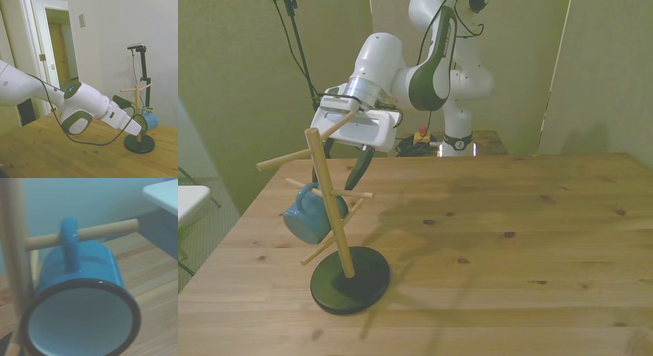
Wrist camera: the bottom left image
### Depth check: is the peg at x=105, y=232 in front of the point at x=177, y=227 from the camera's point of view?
Yes.

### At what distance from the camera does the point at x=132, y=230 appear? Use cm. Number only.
16.8

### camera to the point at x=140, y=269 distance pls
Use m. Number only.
0.473

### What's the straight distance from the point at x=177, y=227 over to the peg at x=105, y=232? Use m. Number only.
1.078

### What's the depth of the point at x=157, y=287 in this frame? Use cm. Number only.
43.2

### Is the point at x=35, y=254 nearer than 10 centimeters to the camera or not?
No.

